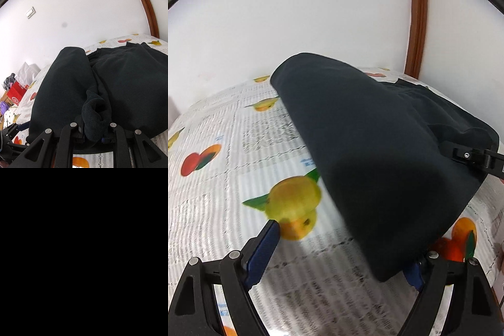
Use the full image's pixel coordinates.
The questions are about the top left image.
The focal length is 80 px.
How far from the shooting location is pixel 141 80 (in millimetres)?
132

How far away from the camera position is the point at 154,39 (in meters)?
0.259

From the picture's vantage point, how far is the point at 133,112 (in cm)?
10.6

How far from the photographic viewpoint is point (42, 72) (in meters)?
0.558

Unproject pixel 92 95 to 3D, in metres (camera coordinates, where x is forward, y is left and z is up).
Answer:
(0.121, -0.013, -0.017)

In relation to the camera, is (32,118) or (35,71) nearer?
(32,118)

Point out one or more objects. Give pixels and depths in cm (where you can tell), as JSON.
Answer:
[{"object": "red box", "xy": [16, 94]}, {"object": "wall switch", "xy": [30, 12]}, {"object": "sweatshirt", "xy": [138, 83], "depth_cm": 13.1}]

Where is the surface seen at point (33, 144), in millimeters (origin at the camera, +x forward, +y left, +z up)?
(47, 46, -51)

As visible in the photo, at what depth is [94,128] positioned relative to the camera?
70 millimetres

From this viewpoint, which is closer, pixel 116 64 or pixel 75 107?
pixel 75 107

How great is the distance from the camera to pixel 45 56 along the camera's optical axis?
0.613m

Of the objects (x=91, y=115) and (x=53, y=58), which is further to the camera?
(x=53, y=58)

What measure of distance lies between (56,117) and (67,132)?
0.241ft

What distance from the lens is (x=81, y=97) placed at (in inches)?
5.47

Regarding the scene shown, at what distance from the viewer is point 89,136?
0.217 feet

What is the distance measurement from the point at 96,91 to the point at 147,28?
0.647 meters

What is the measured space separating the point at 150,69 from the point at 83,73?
15.1cm

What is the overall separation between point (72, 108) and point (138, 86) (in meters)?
0.126
